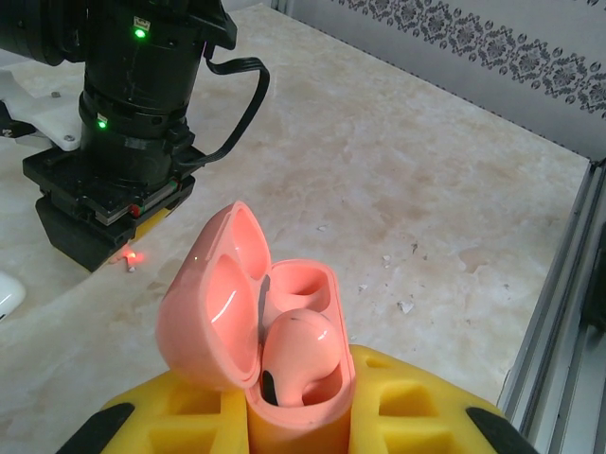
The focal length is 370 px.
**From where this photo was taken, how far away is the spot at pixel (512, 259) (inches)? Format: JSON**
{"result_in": 16.1}

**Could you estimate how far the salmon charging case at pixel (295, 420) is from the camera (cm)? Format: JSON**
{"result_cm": 6.3}

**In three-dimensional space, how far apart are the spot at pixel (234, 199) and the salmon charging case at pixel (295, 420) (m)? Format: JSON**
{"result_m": 0.354}

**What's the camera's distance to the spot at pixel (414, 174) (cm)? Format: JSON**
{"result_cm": 48.4}

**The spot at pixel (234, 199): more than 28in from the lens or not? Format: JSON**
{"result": false}

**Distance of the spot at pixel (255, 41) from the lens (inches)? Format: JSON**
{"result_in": 26.8}

